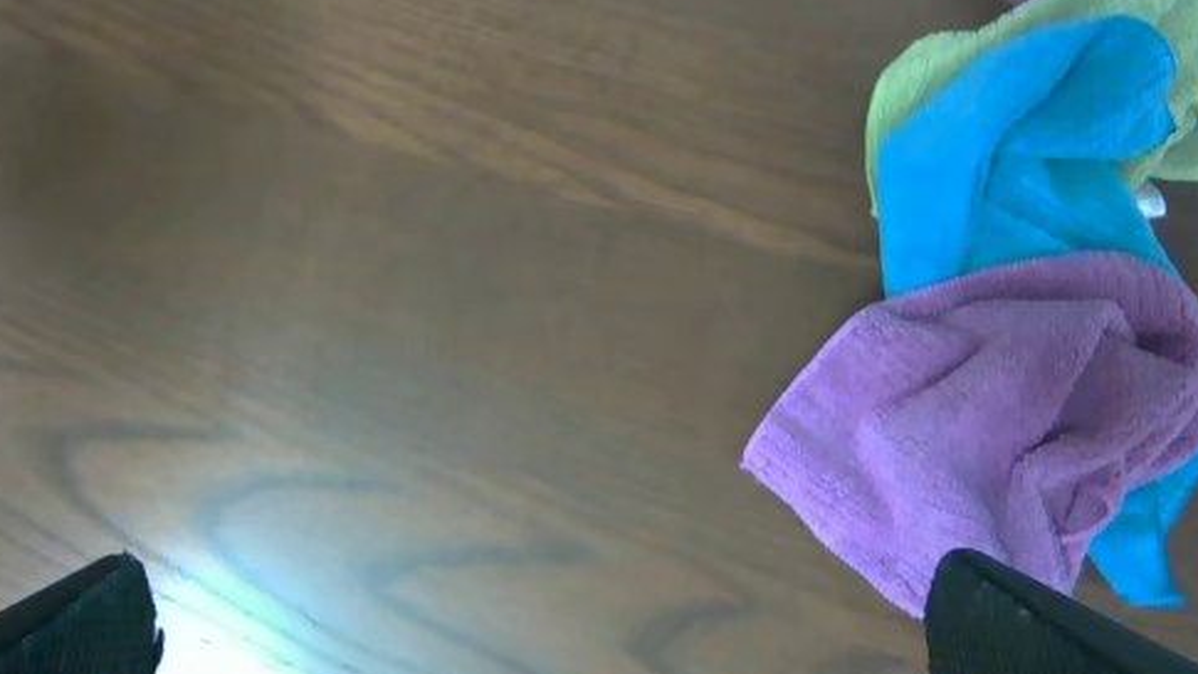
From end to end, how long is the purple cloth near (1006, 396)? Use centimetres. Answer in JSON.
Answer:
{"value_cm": 18.9}
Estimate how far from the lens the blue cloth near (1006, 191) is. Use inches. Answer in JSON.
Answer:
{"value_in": 15.1}
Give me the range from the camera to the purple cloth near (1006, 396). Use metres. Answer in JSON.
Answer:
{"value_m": 0.349}
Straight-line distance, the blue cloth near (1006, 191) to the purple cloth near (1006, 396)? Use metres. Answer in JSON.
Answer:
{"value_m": 0.104}
